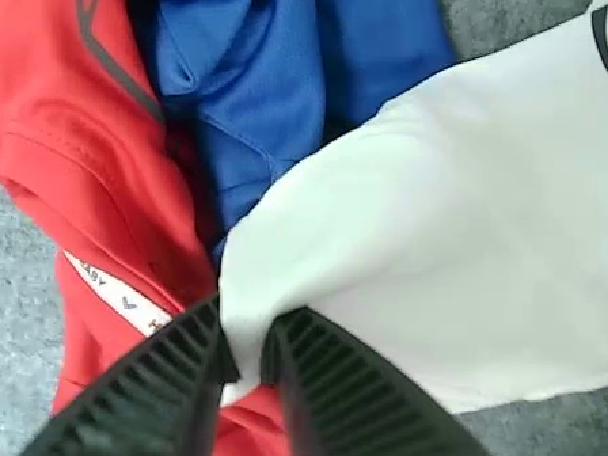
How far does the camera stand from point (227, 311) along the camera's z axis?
12.5cm

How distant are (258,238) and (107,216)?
0.235 ft

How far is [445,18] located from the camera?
232mm

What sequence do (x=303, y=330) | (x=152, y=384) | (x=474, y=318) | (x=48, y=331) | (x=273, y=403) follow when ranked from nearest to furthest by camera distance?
(x=152, y=384) < (x=303, y=330) < (x=474, y=318) < (x=273, y=403) < (x=48, y=331)

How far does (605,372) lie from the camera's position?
184 millimetres

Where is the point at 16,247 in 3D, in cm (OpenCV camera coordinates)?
(-13.2, 0.9, 28.1)

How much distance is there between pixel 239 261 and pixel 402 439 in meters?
0.058

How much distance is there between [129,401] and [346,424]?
0.109 ft

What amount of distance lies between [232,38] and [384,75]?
0.201ft

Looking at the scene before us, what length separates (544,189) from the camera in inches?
7.01

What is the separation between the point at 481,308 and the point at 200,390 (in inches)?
3.65

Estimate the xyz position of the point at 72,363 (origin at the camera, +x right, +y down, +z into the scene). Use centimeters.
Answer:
(-8.3, 4.8, 22.1)

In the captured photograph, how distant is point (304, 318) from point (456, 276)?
0.055m

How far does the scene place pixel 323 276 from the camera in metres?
0.133

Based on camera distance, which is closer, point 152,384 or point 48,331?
point 152,384

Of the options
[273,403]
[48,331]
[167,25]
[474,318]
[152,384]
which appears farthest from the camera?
[48,331]

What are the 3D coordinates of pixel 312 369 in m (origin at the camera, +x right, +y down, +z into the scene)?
(0.002, 0.025, 0.108)

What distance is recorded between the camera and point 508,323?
17.1 cm

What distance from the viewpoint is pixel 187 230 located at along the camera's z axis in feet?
0.660

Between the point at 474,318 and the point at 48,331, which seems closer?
the point at 474,318

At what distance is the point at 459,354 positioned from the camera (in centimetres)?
16.7

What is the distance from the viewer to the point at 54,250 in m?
0.276
